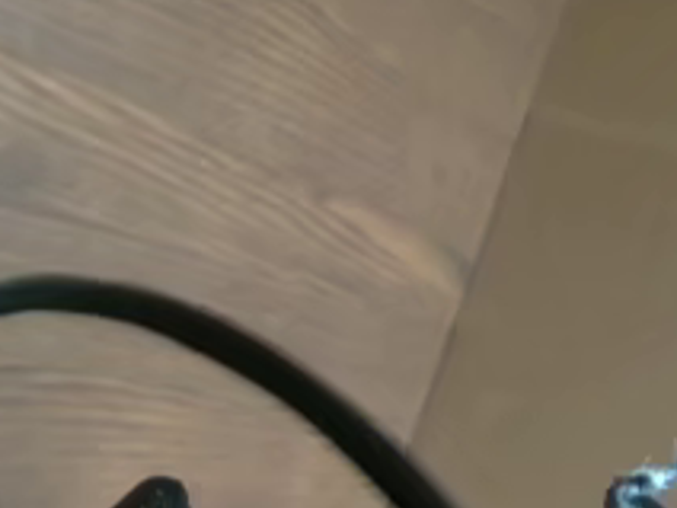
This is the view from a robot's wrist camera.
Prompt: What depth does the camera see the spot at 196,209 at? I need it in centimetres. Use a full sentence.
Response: Looking through the camera, the spot at 196,209 is about 70.2 cm away.

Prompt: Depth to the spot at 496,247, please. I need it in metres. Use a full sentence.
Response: The range from the camera to the spot at 496,247 is 1.007 m.

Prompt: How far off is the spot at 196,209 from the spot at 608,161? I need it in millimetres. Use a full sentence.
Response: In the real scene, the spot at 608,161 and the spot at 196,209 are separated by 436 mm, point to point.

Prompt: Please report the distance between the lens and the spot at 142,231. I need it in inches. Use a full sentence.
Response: Looking through the camera, the spot at 142,231 is about 26.4 in away.

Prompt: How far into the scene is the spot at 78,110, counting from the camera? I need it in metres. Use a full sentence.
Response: The distance between the lens and the spot at 78,110 is 0.606 m.

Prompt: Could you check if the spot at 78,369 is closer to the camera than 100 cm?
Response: yep

